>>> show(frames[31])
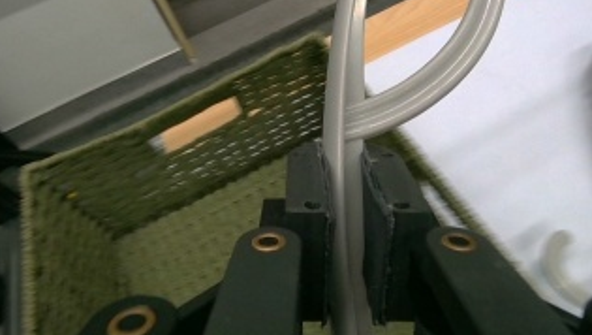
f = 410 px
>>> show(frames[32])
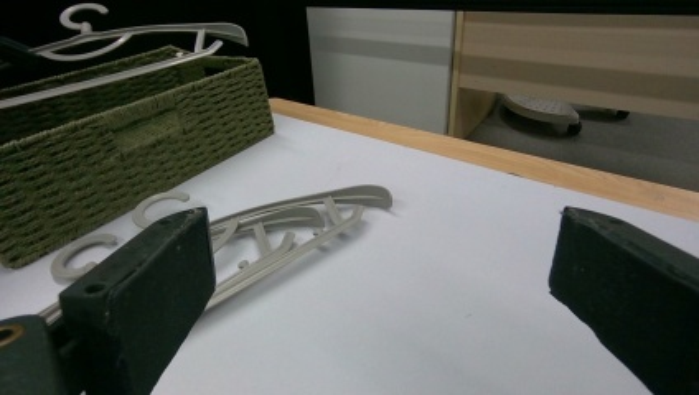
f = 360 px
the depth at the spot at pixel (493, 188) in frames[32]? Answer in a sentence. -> Its depth is about 415 mm.
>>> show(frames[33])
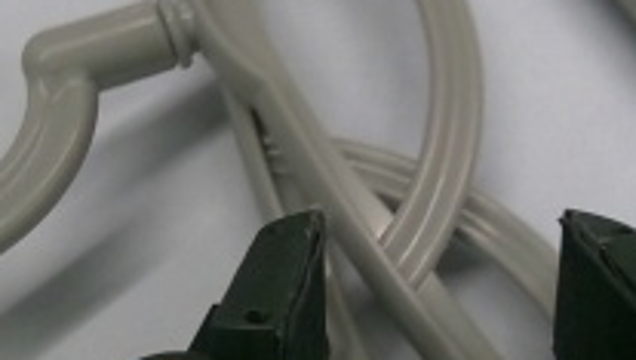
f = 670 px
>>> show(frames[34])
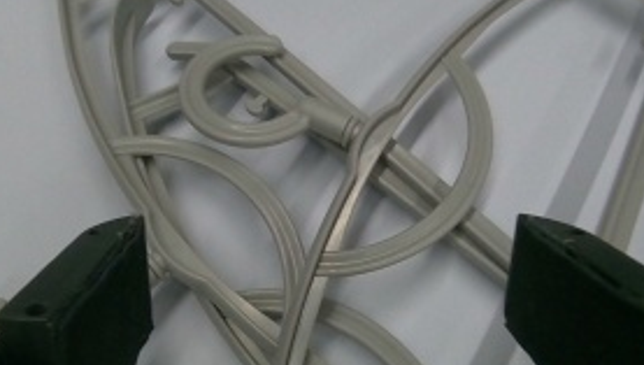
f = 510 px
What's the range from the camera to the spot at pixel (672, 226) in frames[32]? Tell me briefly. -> Roughly 341 mm from the viewpoint.
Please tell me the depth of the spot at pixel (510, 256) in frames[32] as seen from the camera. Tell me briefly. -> About 329 mm from the camera.
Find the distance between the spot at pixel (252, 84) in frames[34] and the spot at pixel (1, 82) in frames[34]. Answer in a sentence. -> The distance is about 136 mm.
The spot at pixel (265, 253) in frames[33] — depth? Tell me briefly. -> Roughly 86 mm.
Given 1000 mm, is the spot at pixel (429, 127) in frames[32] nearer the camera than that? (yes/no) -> no
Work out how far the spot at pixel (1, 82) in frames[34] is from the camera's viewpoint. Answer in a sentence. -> I'd say 255 mm.
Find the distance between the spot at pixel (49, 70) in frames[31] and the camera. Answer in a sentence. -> It's roughly 1300 mm from the lens.
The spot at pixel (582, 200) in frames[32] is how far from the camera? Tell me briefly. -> Around 385 mm.
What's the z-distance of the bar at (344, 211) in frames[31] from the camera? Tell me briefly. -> About 94 mm.
